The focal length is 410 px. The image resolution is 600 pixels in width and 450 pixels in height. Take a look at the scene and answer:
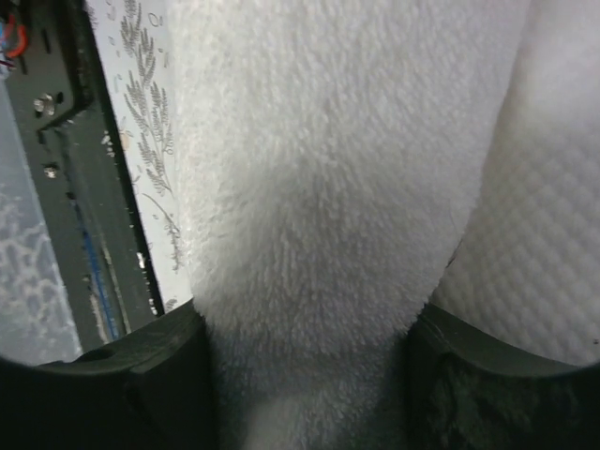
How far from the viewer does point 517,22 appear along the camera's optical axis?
0.291 feet

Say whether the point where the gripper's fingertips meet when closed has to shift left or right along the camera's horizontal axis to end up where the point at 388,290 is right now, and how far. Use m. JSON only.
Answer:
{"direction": "right", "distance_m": 0.017}

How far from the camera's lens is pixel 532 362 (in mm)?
65

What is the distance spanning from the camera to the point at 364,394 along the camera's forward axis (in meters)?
0.103

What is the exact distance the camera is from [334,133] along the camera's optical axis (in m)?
0.088

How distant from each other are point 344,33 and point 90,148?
237 millimetres

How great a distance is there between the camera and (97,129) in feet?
0.854

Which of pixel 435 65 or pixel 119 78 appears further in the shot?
pixel 119 78

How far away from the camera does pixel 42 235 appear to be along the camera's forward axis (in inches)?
13.24

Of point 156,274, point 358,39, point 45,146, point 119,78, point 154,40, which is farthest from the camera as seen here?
point 45,146

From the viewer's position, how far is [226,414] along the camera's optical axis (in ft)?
0.356

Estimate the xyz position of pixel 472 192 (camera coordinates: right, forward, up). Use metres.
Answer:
(0.043, 0.099, 0.008)

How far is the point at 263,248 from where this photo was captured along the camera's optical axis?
94mm

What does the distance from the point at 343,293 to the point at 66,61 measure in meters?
0.249

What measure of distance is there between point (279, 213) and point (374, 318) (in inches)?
1.37

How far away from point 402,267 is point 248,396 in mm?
52

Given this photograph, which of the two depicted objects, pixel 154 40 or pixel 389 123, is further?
pixel 154 40

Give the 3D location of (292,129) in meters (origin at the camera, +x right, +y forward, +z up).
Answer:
(-0.002, 0.089, 0.021)

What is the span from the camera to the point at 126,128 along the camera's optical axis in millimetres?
244

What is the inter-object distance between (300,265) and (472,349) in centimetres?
4.0

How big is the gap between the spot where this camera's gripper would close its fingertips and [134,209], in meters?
0.155

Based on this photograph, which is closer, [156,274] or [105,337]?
[156,274]

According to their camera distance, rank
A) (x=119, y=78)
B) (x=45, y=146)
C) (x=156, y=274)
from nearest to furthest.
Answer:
(x=119, y=78), (x=156, y=274), (x=45, y=146)

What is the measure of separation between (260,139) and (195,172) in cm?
1.9

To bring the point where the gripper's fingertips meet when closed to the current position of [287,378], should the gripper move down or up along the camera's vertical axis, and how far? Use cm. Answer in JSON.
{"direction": "down", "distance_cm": 1.9}

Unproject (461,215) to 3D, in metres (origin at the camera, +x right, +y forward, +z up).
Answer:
(0.040, 0.100, 0.002)

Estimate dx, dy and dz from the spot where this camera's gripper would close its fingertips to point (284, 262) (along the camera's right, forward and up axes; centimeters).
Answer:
(-0.8, -5.5, 1.0)
